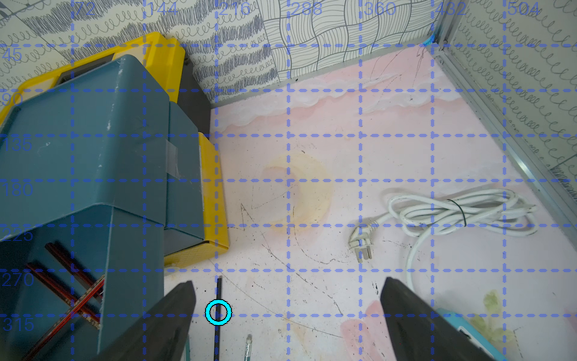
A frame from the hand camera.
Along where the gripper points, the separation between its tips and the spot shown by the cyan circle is 13.0 cm.
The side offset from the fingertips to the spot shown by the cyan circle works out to 10.7 cm left.
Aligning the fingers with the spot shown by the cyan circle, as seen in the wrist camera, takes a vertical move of 22.9 cm down.
